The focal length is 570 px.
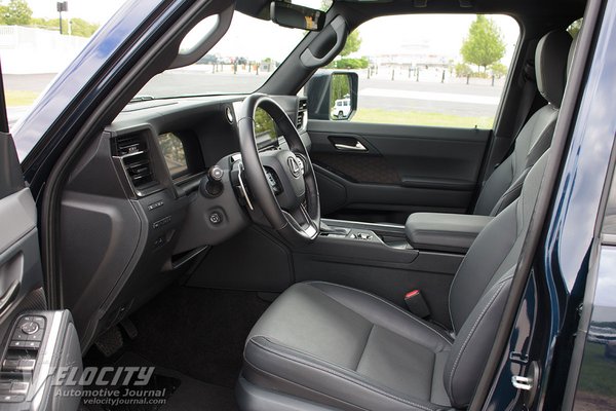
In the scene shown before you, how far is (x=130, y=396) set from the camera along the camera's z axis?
7.24ft

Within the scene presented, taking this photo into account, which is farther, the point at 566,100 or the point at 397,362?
the point at 397,362

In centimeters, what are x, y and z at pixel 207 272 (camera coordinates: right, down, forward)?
(-42, 28, 241)

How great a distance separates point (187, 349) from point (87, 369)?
0.40 metres

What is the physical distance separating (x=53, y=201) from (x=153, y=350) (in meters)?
1.07

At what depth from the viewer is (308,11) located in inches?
110

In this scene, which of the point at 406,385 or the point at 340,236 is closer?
the point at 406,385

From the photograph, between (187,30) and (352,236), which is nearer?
(187,30)

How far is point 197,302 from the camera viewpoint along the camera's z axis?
2.42 m

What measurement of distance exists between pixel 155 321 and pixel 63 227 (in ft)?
3.03

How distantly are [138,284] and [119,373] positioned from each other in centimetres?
67

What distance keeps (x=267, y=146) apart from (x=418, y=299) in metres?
0.90

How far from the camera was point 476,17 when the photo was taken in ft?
10.2

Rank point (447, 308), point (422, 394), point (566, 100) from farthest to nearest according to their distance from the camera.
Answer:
point (447, 308) → point (422, 394) → point (566, 100)

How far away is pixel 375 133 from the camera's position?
3.51m

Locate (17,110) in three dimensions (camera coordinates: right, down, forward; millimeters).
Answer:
(-672, -220, 1322)

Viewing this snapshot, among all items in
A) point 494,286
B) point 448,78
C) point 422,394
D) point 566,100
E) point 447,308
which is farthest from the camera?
point 448,78

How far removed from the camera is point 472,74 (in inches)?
133

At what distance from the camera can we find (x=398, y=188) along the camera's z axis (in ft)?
11.4

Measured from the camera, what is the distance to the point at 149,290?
6.66ft

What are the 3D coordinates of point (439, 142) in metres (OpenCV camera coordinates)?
(0.80, -0.38, 3.46)

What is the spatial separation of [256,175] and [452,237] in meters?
0.93

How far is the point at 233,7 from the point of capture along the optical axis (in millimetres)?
1572
